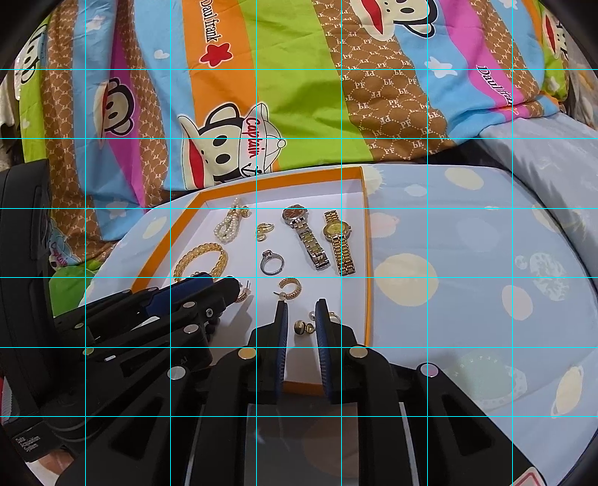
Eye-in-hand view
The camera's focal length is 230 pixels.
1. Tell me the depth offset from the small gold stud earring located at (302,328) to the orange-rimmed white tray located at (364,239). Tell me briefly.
by 25 millimetres
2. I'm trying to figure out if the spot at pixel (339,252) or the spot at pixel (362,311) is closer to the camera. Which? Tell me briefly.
The spot at pixel (362,311), it seems.
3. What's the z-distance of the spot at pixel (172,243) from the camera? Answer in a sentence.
It's about 232 millimetres away.
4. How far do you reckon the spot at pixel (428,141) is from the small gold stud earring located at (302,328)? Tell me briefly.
Best guess: 317 millimetres.
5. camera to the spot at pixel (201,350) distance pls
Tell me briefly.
Around 82 millimetres.
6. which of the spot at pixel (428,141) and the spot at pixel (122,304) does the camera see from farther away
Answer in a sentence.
The spot at pixel (428,141) is more distant.
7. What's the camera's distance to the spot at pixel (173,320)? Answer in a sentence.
It's 90 millimetres away.
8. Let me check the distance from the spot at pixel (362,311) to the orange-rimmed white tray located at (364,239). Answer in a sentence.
It comes to 55 millimetres.
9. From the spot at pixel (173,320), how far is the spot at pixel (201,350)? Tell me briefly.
Estimated: 21 millimetres.
